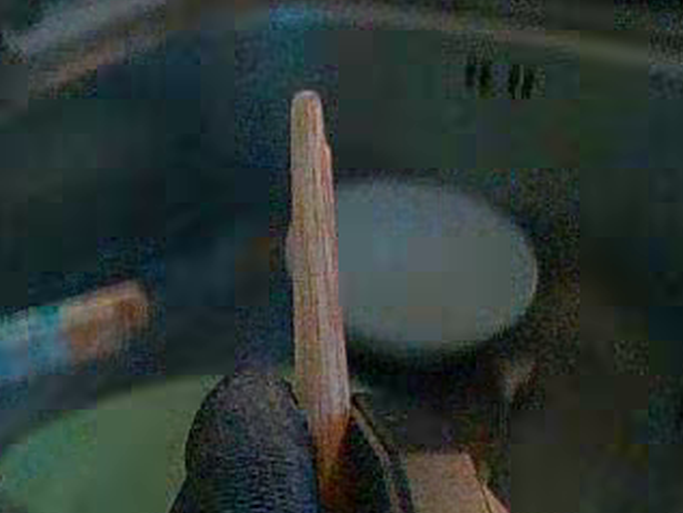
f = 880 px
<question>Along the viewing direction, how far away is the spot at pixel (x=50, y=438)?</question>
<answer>45.3 centimetres</answer>
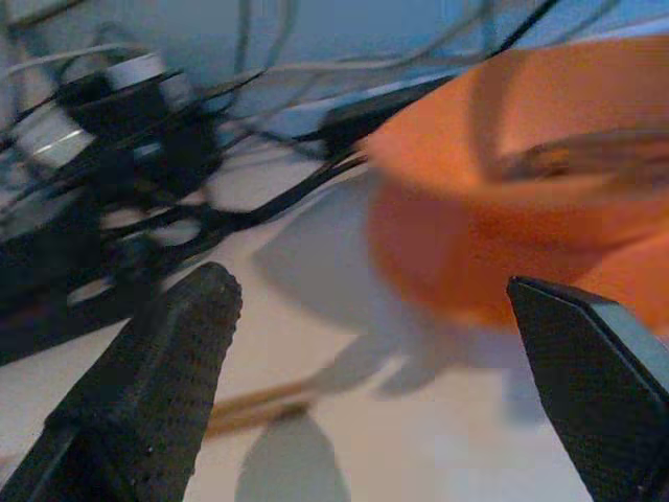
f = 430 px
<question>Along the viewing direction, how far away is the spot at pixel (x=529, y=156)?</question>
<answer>25.5 centimetres</answer>
